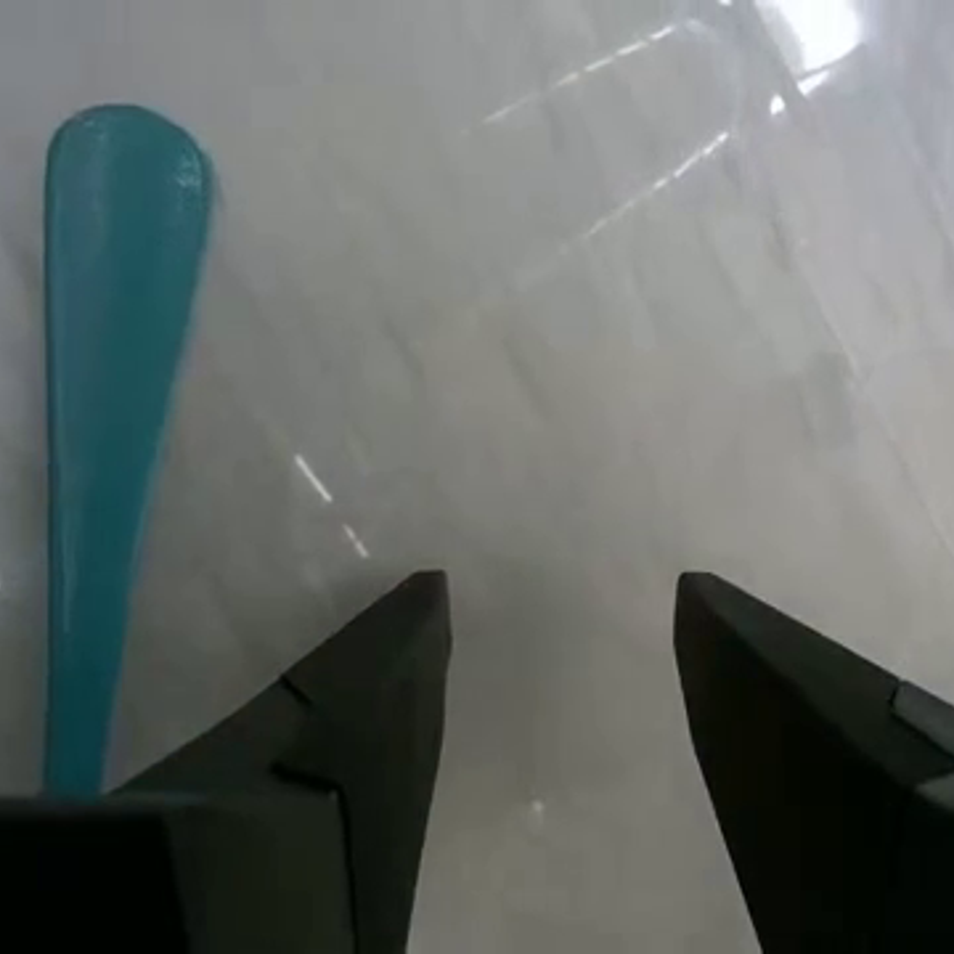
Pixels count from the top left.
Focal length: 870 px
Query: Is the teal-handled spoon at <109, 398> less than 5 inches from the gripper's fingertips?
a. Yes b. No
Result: a. Yes
